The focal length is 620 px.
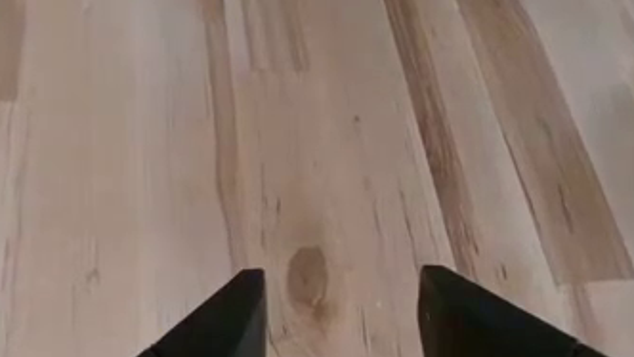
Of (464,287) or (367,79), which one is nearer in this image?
(464,287)

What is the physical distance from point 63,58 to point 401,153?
0.529 feet

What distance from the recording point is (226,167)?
0.876 feet

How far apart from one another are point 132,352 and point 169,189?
0.224 ft

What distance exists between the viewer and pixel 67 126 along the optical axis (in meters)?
0.26

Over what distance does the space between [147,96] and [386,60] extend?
12.2 centimetres

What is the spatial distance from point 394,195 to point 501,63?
0.11 m

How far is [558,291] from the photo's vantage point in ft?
0.89

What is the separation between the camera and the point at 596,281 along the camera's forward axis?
0.912 ft

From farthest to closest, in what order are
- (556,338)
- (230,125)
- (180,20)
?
1. (180,20)
2. (230,125)
3. (556,338)

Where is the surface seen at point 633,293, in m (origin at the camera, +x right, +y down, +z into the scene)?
(0.141, 0.051, 0.279)

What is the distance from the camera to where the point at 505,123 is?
31.5 cm

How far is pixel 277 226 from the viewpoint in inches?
10.15

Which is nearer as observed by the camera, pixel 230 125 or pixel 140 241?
pixel 140 241

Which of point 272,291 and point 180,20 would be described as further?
point 180,20

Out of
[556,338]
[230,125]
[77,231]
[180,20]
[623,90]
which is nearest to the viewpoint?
[556,338]

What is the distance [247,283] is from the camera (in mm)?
96

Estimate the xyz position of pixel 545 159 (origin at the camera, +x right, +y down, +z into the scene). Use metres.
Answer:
(0.112, -0.009, 0.308)

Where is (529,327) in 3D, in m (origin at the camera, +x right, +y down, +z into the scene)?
(0.027, 0.019, 0.080)

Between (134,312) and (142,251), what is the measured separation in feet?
0.08

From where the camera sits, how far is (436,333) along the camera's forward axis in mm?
95

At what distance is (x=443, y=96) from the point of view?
0.32m

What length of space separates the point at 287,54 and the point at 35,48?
0.12 metres
